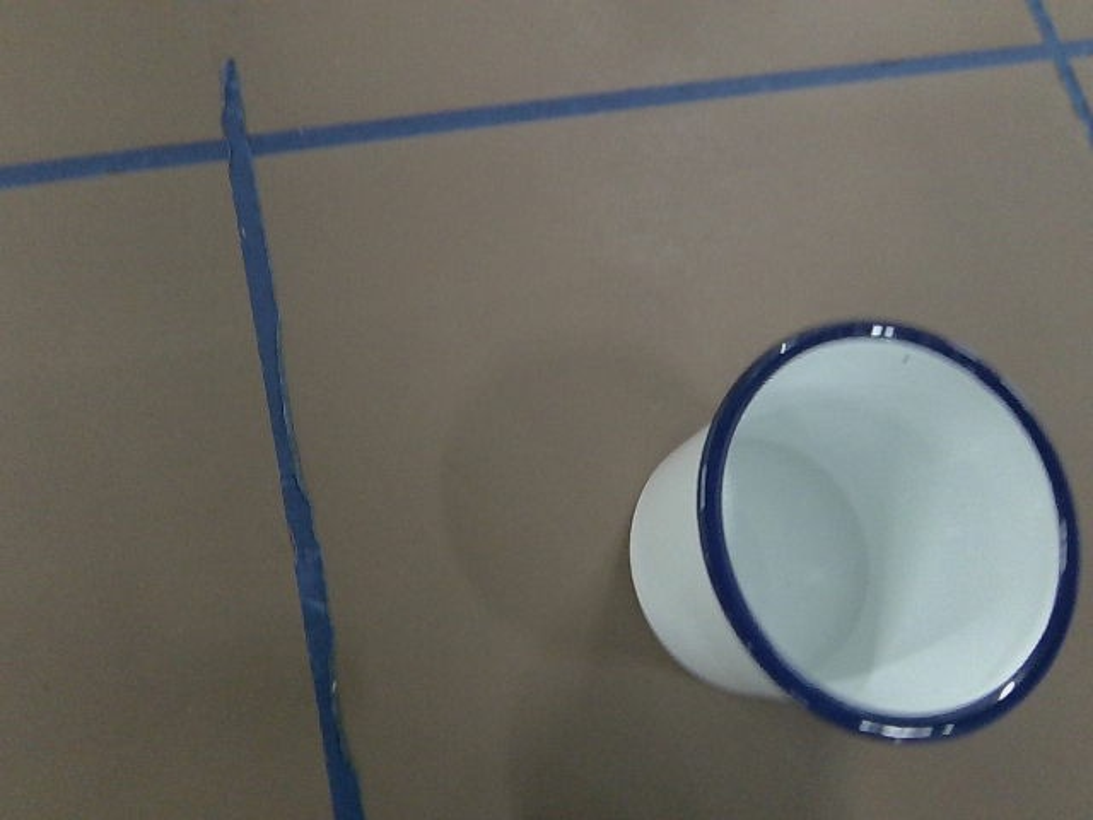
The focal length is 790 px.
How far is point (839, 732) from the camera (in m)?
0.294
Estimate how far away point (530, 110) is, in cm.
34.5
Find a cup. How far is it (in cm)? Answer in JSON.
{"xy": [856, 547], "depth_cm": 29.1}
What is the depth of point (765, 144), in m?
0.360
